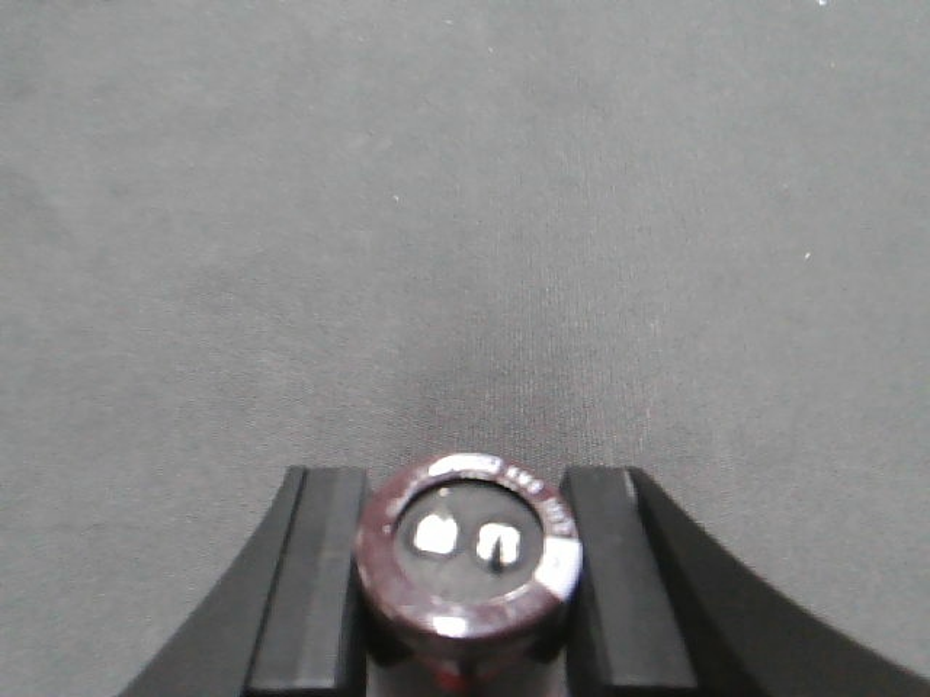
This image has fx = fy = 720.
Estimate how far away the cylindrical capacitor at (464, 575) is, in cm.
8.6
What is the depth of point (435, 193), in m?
0.439
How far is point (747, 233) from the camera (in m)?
0.427
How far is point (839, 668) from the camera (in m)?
0.064
